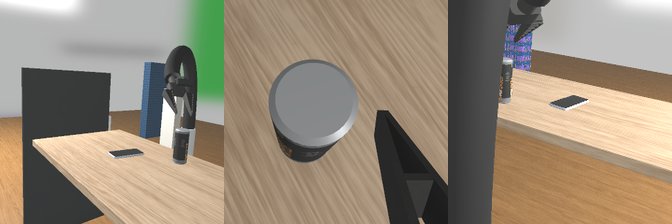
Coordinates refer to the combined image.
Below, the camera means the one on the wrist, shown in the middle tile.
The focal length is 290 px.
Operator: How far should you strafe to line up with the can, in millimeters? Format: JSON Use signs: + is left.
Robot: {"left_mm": -5}
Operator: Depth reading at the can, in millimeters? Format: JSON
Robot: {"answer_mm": 168}
